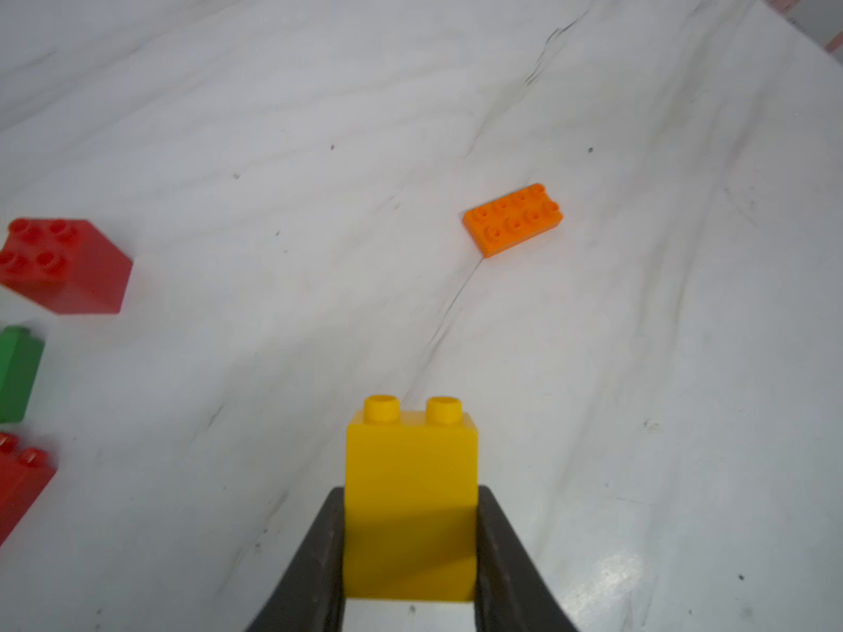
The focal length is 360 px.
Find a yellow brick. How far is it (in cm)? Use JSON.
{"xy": [410, 453], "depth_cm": 7.9}
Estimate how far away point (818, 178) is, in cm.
30.4
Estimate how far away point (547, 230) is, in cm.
24.9
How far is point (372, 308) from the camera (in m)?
0.212
